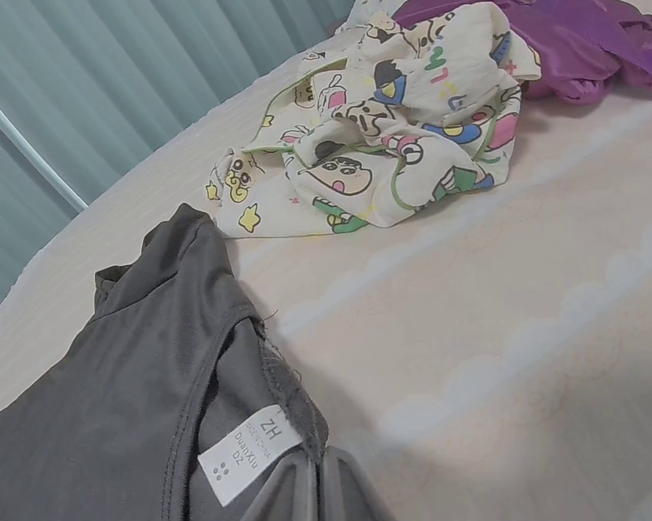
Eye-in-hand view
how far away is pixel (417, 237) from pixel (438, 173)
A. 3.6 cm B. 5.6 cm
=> A. 3.6 cm
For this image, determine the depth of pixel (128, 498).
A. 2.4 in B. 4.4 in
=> B. 4.4 in
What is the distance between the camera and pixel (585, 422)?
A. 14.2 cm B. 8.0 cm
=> B. 8.0 cm
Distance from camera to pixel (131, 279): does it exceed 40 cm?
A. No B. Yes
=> A. No
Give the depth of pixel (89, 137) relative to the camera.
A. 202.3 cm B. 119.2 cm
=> B. 119.2 cm
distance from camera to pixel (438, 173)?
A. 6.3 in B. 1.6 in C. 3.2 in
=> A. 6.3 in
